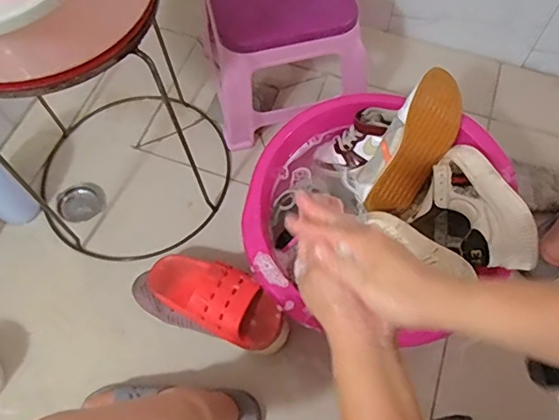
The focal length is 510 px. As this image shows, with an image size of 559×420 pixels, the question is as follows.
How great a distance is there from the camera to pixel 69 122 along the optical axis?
103.1 centimetres

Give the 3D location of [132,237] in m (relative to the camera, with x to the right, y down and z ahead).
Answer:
(-0.264, 0.047, 0.945)

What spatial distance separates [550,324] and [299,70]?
81.6 centimetres

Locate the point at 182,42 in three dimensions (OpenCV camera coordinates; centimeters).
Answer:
(-21.9, -37.9, 113.9)

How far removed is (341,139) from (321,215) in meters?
0.41

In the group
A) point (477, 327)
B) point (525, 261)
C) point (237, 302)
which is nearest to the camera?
point (477, 327)

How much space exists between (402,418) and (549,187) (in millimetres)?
693

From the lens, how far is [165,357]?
873 mm

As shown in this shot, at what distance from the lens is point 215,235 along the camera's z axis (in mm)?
982

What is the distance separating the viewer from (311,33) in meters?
0.81

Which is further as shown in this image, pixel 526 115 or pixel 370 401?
pixel 526 115

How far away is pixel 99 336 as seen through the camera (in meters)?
0.88

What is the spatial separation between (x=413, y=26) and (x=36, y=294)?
2.923 ft

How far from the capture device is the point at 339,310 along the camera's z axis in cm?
41.8

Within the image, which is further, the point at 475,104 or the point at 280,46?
the point at 475,104

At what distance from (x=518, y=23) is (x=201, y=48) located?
66.9 cm

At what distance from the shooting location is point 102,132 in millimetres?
1027

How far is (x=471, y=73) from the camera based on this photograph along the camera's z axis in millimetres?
1044

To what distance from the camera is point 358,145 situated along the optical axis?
82.3 cm

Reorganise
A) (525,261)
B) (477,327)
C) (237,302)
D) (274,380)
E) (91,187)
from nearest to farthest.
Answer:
1. (477,327)
2. (525,261)
3. (237,302)
4. (274,380)
5. (91,187)

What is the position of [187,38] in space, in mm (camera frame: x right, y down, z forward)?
(-209, -389, 1139)

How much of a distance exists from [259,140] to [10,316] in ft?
1.74
